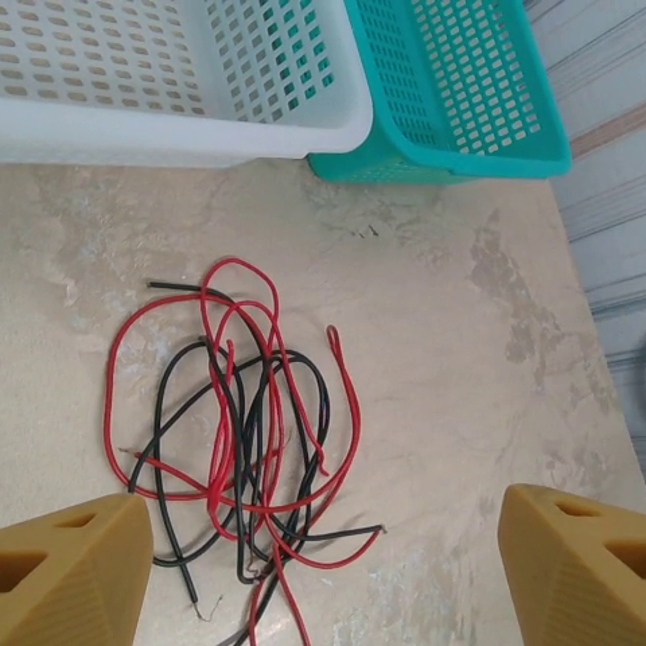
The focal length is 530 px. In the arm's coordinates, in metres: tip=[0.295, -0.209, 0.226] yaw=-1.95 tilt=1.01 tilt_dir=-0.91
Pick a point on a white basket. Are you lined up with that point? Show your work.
White basket: pixel (209, 84)
Going straight down, the gripper lands at: (46, 512)
Gap right in the picture ≈ 0.051 m
Gap up in the picture ≈ 0.278 m
Picture right, in the arm's axes = (cos(yaw), sin(yaw)) = (cos(-1.95), sin(-1.95)) = (-0.370, -0.929)
Picture up, in the arm's axes = (-sin(yaw), cos(yaw)) = (0.929, -0.370)
Move = gap right · picture right + gap up · picture up = 0.051 · (-0.370, -0.929) + 0.278 · (0.929, -0.370) = (0.239, -0.150) m
New position = tip + move = (0.295, -0.209) + (0.239, -0.150) = (0.534, -0.359) m
Length of the move = √(0.239² + (-0.150)²) = 0.282 m
Lined up (within 0.02 m)? 0.282 ≥ 0.02, so no
